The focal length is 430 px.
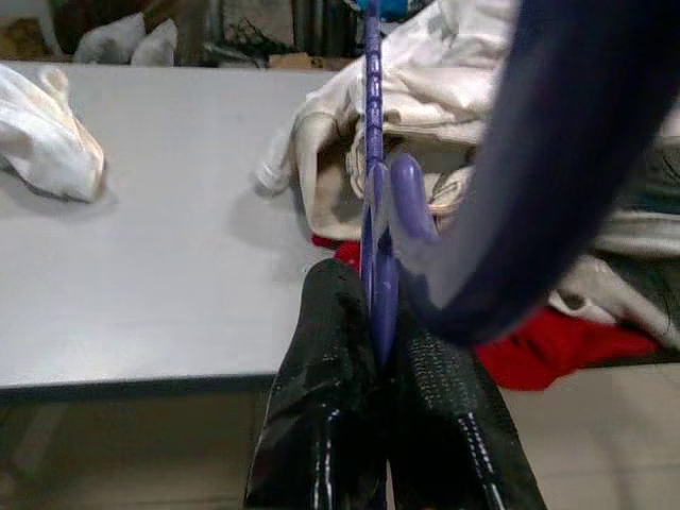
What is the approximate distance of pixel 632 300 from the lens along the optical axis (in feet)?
0.825

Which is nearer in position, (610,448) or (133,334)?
(133,334)

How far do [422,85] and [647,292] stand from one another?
202mm

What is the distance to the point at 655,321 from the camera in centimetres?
24.9

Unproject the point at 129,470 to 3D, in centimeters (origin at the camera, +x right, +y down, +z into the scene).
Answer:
(-40.6, 42.4, 83.5)

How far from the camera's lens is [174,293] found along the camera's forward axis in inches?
11.15

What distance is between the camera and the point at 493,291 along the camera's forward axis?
50 mm

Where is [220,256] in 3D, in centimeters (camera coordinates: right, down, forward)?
(-8.7, 0.4, 31.7)

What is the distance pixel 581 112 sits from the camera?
0.128 feet

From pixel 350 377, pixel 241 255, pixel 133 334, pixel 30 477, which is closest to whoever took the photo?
pixel 350 377

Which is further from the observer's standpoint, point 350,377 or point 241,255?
point 241,255

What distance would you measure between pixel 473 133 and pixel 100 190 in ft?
1.042

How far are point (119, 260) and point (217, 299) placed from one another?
0.085 m

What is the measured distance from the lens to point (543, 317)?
259mm

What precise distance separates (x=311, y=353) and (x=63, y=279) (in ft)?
0.942

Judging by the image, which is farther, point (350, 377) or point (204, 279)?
point (204, 279)

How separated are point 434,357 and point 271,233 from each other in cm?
29.3

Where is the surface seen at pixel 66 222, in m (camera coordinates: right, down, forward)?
(-0.215, -0.023, 0.340)

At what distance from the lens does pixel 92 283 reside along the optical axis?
287mm

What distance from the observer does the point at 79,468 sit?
83.5cm

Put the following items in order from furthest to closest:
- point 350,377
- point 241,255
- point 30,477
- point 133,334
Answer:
1. point 30,477
2. point 241,255
3. point 133,334
4. point 350,377

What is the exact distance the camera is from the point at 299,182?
398mm

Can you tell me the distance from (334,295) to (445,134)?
247 millimetres
